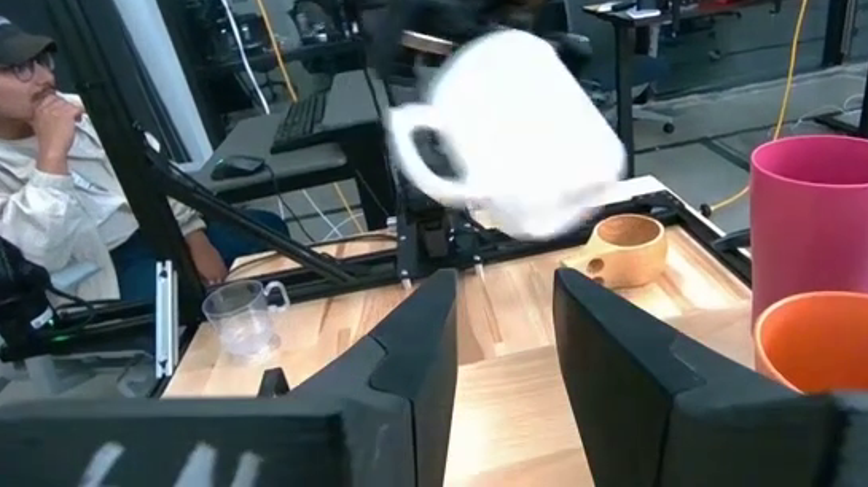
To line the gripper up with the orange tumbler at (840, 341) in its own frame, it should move 16 centimeters right and 8 centimeters down.
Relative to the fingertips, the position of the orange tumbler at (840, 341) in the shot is lower.
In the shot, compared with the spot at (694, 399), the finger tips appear higher.
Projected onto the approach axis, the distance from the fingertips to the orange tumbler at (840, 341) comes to 10 centimeters.
